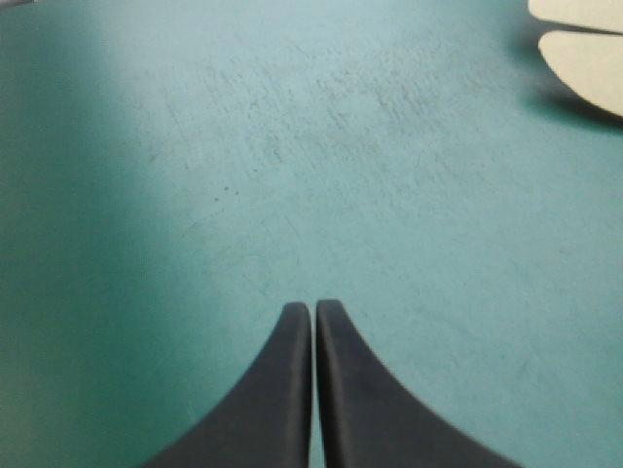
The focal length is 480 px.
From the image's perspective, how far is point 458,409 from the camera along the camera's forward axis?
10.24 inches

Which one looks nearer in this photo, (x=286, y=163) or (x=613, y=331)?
(x=613, y=331)

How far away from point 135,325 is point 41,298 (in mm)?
71

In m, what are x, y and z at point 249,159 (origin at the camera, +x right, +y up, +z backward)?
(-0.049, 0.043, -0.406)

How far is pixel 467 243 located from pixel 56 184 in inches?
12.74

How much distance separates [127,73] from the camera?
0.505 meters

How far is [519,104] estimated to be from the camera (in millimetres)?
435

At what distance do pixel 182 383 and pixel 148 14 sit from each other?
0.479 meters

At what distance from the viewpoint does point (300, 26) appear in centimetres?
55.5

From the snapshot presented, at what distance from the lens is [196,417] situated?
0.264 meters

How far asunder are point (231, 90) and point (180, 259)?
0.680 ft

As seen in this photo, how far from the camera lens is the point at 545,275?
1.030ft

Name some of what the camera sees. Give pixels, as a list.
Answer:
- box (583, 54)

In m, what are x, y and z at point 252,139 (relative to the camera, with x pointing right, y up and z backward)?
(-0.048, 0.062, -0.423)

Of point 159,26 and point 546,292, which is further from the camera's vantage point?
point 159,26

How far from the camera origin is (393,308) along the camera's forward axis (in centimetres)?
30.3

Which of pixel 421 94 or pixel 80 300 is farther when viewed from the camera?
pixel 421 94

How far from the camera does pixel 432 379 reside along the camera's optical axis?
0.272m
